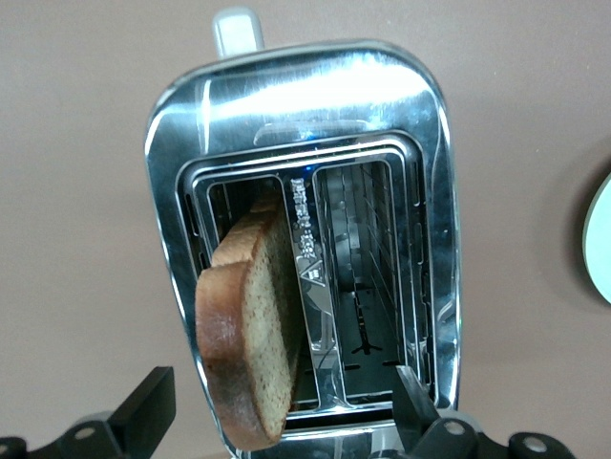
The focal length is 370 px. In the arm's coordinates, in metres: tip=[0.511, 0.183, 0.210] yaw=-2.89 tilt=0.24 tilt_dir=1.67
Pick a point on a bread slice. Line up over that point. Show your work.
Bread slice: pixel (251, 340)
Spot straight below the gripper: (295, 301)
Error right in the image ≈ -0.014 m
Error up in the image ≈ 0.017 m (measured parallel to the ground, though from here the point appears below the landing spot)
Image right, in the arm's axes = (cos(yaw), sin(yaw)) = (cos(-2.89), sin(-2.89)) = (-0.969, -0.249)
Image up, in the arm's axes = (-sin(yaw), cos(yaw)) = (0.249, -0.969)
Move = error right × image right + error up × image up = -0.014 × (-0.969, -0.249) + 0.017 × (0.249, -0.969) = (0.018, -0.013) m
New position = tip + move = (0.511, 0.183) + (0.018, -0.013) = (0.529, 0.170) m
Length of the move = √(0.018² + (-0.013)²) = 0.022 m
Lined up to begin with (within 0.02 m)? 0.022 ≥ 0.02, so no
